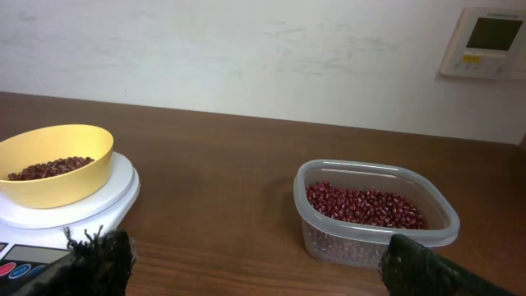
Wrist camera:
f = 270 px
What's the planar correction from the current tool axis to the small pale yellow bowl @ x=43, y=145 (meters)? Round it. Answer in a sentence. It's 0.27 metres left and 0.06 metres down in the gripper's frame.
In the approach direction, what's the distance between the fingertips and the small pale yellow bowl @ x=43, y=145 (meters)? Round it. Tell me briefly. Looks like 0.23 metres.
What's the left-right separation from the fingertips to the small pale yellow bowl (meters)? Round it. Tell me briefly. About 0.27 metres left.
